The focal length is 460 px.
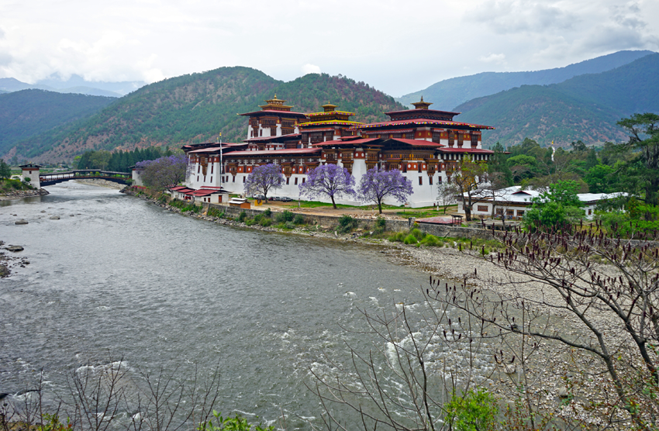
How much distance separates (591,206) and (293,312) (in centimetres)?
3538

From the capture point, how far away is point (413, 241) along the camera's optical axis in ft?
147

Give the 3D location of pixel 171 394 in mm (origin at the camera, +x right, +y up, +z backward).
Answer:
(-6062, -6896, -17609)

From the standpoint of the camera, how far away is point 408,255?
4109 centimetres

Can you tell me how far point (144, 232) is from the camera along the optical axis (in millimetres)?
53531

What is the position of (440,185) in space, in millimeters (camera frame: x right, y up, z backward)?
(15059, 4040, -62031)

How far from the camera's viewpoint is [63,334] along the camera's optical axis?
23234mm

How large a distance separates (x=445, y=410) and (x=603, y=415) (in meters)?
9.24

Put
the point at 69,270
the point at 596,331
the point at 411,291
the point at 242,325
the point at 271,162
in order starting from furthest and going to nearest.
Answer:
the point at 271,162
the point at 69,270
the point at 411,291
the point at 242,325
the point at 596,331

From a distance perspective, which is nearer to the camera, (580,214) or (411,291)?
(411,291)

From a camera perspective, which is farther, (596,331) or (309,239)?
(309,239)

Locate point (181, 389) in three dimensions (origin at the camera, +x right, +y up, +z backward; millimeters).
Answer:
(-5928, -6949, -18297)

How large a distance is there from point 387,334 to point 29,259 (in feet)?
106

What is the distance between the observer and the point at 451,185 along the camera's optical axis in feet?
195

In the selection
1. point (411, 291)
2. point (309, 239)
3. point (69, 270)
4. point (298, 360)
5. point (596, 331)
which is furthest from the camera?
point (309, 239)

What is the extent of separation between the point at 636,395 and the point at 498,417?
4.29 meters

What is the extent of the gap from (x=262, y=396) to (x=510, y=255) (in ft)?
38.2

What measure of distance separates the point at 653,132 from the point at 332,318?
3495cm

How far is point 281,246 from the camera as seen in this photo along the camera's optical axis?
45.2 m

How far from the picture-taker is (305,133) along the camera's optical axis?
79.2 metres

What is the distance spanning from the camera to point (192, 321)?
83.1 feet

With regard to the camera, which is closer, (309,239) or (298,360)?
(298,360)

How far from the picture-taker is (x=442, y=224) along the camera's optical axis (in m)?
45.6
